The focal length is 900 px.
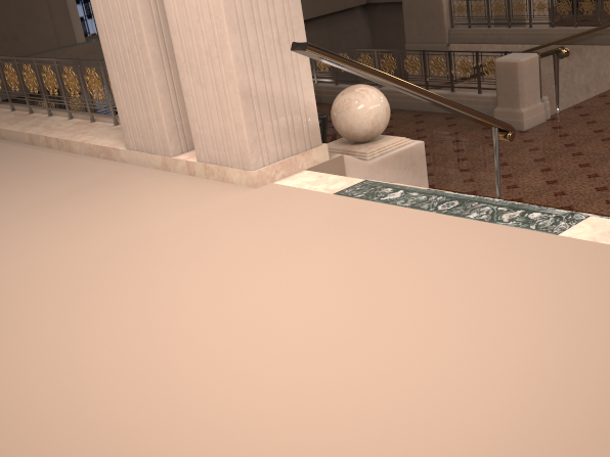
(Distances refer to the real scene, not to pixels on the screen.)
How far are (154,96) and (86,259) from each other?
6.48 feet

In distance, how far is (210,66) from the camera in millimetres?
6584

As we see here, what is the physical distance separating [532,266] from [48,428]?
2.47 m

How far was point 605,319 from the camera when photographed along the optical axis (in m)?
3.91

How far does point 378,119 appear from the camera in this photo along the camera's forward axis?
7.61m

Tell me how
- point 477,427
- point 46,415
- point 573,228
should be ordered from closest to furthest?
point 477,427, point 46,415, point 573,228

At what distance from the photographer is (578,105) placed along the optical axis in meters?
11.4

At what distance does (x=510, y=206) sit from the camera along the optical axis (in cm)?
547

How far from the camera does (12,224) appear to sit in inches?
265

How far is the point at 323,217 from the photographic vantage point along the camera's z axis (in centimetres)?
580

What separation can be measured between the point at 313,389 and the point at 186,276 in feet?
5.47

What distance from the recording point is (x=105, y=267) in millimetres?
5544

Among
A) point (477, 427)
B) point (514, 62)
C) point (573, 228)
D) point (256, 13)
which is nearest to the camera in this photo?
point (477, 427)

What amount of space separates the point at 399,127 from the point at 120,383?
26.9 ft

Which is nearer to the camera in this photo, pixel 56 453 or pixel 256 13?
pixel 56 453

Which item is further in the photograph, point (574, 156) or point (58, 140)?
point (574, 156)

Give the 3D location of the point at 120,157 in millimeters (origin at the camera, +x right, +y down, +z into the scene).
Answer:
(-1606, -603, 8013)

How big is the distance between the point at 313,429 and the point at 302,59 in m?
3.91

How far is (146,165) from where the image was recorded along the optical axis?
7.71 meters

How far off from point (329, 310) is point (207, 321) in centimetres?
62

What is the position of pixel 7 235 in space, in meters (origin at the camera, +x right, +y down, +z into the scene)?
(-2.10, 0.06, 6.48)

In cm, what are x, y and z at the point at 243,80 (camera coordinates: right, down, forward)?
(-43, -102, 645)

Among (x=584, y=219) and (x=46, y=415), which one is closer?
(x=46, y=415)
